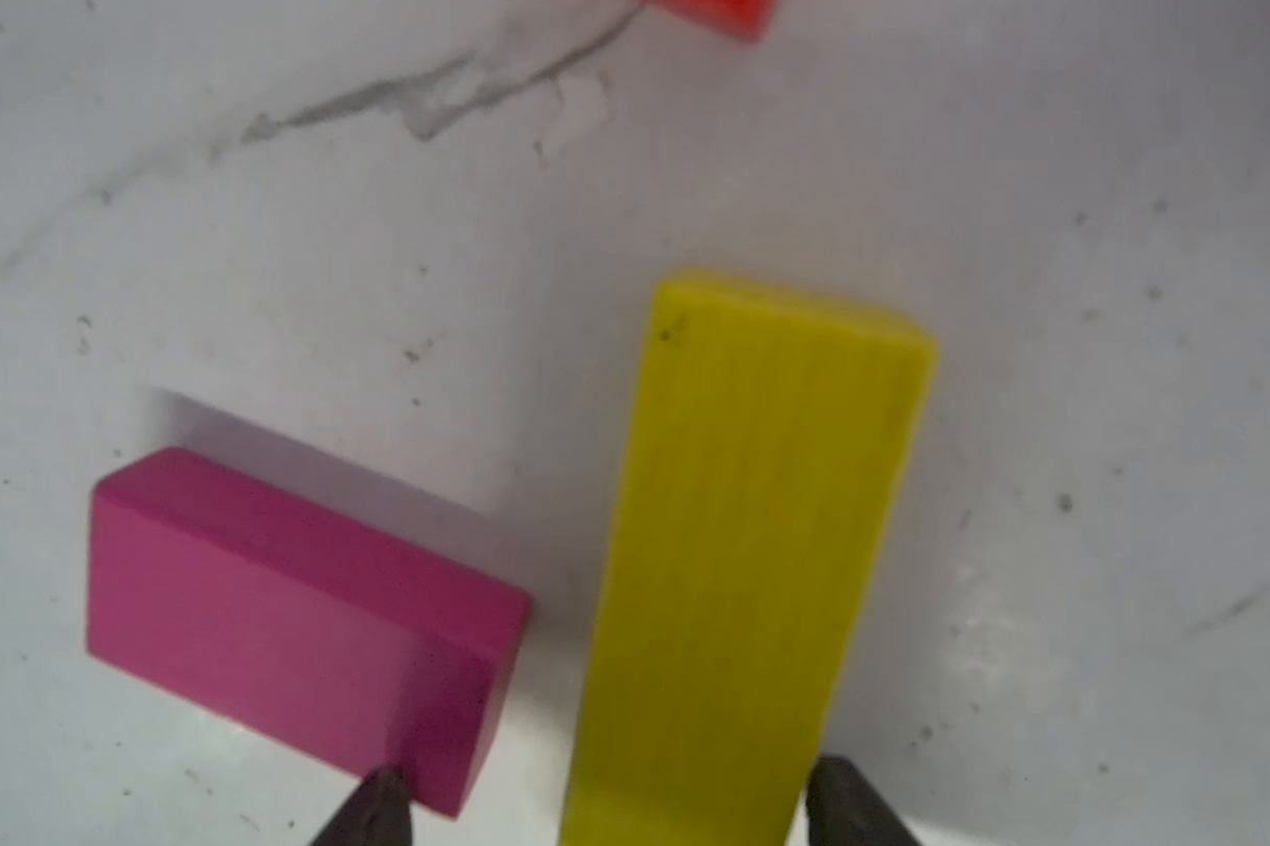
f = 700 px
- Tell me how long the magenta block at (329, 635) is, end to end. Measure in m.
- 0.061 m
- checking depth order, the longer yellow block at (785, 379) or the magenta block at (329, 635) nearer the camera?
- the longer yellow block
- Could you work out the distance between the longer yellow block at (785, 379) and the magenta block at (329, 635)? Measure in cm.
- 6.6 cm
